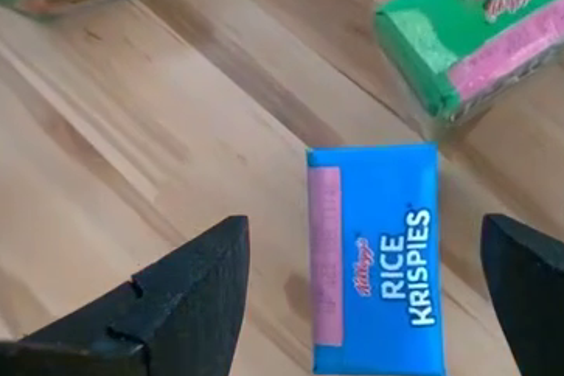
gripper advance to level with the mid-table blue box at 376,257 = 3.4 cm.
sideways and up-down gripper shift to the green box at 501,8 = Right by 4.3 cm, up by 4.2 cm.
depth to the green box at 501,8 = 15.2 cm.
lateral move to align with the mid-table blue box at 376,257 = Right by 0.6 cm.
the mid-table blue box at 376,257 up/down from approach axis (gripper frame) = Down by 2.7 cm.
